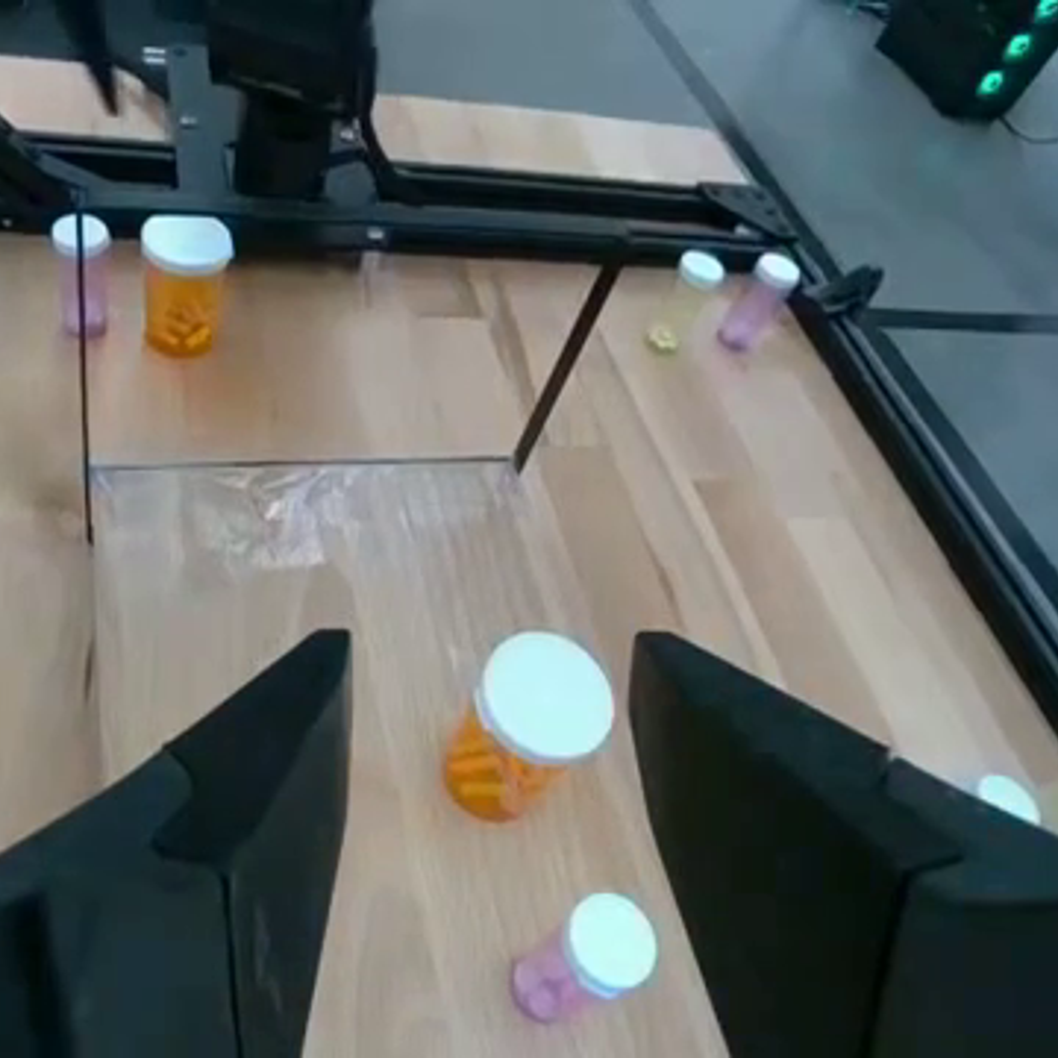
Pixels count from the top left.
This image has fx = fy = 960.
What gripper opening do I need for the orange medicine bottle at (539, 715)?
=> about 3.9 cm
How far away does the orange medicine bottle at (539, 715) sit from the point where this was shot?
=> about 30.5 cm
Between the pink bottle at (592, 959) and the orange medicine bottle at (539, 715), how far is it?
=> about 7.3 cm
